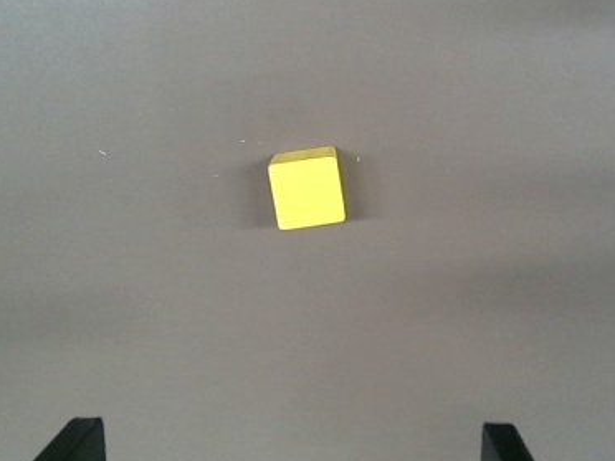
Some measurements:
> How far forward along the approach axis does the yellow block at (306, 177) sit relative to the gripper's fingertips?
About 302 mm along the axis.
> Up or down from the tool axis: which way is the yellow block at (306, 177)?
Move up.
